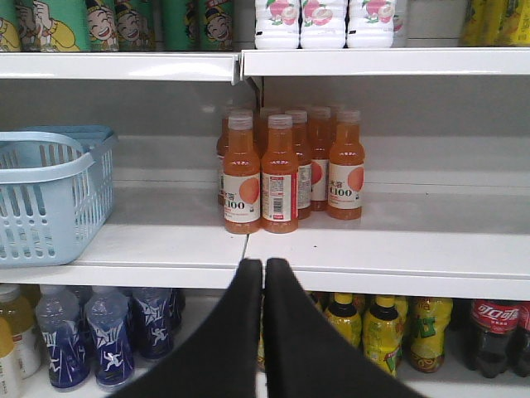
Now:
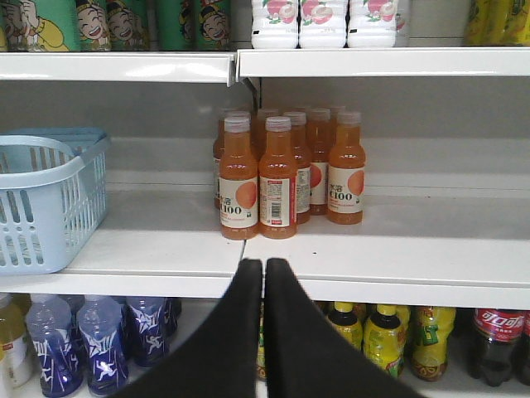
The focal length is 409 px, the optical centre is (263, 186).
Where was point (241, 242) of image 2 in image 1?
[244, 236]
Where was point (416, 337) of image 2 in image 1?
[414, 329]
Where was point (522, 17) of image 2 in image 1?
[515, 19]
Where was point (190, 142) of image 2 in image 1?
[194, 140]
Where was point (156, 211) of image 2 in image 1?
[161, 207]
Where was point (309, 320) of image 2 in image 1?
on the gripper
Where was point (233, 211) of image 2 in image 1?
[237, 206]
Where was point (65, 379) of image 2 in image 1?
[72, 369]
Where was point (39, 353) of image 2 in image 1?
[48, 344]
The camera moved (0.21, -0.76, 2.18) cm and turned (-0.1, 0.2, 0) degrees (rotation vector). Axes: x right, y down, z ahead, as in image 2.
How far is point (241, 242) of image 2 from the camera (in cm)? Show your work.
Match in image 1: (244, 236)
Lens distortion: small
With the camera's turn undone = (244, 236) rotated by (0.1, -0.2, 0) degrees = (243, 235)
Parallax in y = 235 - 242 = -7 px, too small to triangulate
Depth by eye ≈ 66.7 cm
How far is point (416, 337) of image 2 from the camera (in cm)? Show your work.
Match in image 1: (414, 329)
Lens distortion: small
With the camera's turn undone = (414, 329) rotated by (0.1, -0.2, 0) degrees = (412, 328)
Parallax in y = 328 - 337 = -9 px, too small to triangulate
Depth by eye ≈ 75.6 cm
